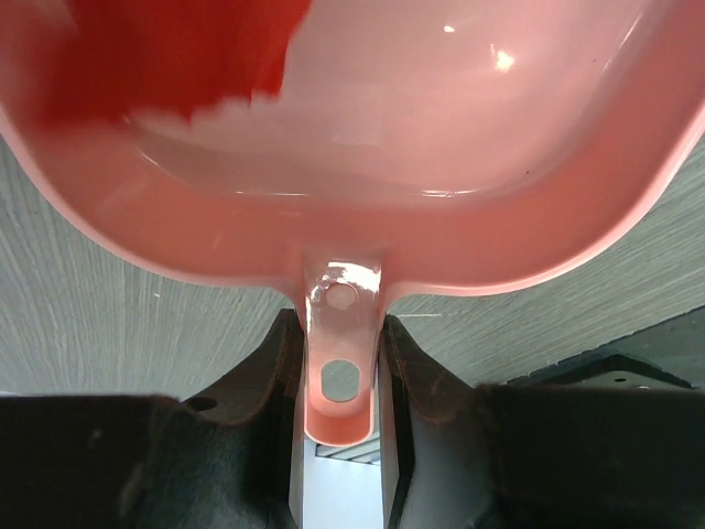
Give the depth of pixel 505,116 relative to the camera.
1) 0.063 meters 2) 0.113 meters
2
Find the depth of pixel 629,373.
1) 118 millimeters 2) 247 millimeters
2
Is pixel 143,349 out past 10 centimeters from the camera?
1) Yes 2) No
1
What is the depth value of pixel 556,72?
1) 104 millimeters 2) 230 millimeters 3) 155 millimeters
1
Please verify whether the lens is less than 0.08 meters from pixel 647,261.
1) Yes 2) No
2
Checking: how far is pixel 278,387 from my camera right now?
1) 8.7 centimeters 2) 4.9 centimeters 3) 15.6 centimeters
1
